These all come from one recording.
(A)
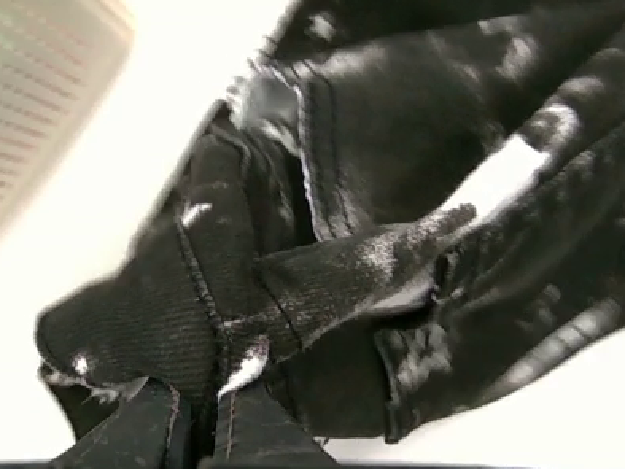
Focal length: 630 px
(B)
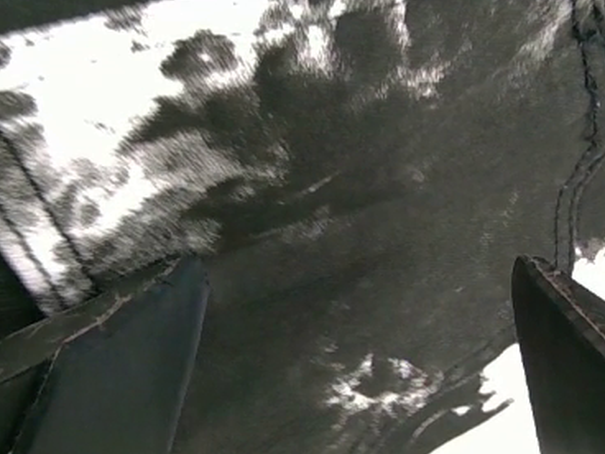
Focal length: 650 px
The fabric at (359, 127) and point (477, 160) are four centimetres apart.
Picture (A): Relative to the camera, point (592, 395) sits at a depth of thirty-seven centimetres.
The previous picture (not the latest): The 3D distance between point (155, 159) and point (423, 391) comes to twenty-three centimetres.
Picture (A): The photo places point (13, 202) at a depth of forty-two centimetres.
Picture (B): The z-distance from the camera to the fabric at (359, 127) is fifteen centimetres.
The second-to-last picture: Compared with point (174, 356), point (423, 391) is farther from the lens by twenty-three centimetres.
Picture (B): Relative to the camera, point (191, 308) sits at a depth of fifteen centimetres.
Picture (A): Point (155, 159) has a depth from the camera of forty-two centimetres.
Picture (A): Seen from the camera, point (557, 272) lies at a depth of thirty-five centimetres.
